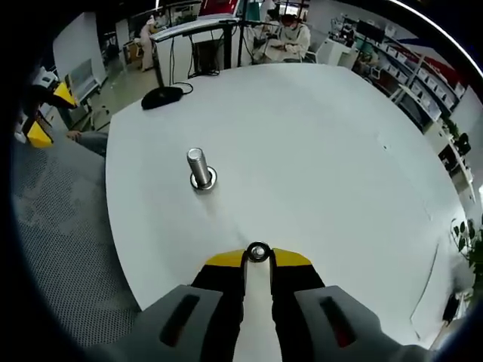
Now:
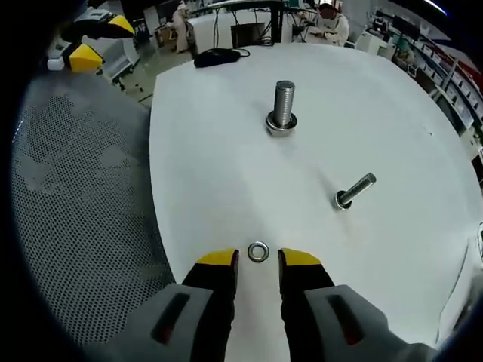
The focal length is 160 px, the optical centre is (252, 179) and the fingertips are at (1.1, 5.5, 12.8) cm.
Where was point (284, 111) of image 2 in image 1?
[201, 174]
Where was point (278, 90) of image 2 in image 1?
[190, 160]
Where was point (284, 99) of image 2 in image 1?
[198, 165]
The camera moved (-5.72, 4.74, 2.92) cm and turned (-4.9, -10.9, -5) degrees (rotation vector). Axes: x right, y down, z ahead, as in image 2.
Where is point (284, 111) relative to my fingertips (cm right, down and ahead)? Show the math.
Same point in image 1: (201, 174)
Lens distortion: too large to triangulate
Depth by eye ≈ 15.7 cm
Right of the camera ≈ 3.4 cm
Down from the camera ≈ -7.2 cm
Offset = (right, down, depth) − fingertips = (3.4, -7.2, 15.7) − (1.1, 5.5, 12.8) = (2.3, -12.7, 2.9) cm
Is that point where the fingertips would close? no
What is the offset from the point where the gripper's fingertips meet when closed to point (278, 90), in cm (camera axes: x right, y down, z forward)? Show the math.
Same point in image 1: (190, 160)
Lens distortion: too large to triangulate
Depth by eye ≈ 13.5 cm
Right of the camera ≈ 2.5 cm
Down from the camera ≈ -8.5 cm
Offset = (right, down, depth) − fingertips = (2.5, -8.5, 13.5) − (1.1, 5.5, 12.8) = (1.4, -14.0, 0.7) cm
Is that point where the fingertips would close? no
